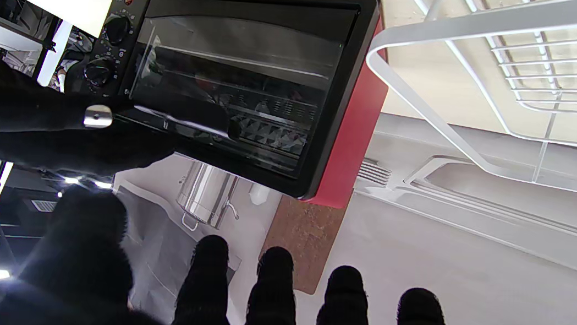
The camera sees point x=416, y=270 at a depth of 51 centimetres.
The camera sees point x=451, y=211 at a depth of 50 centimetres.
The camera sees point x=473, y=190 at a depth of 49 centimetres.
The camera sees point x=527, y=303 at a depth of 44 centimetres.
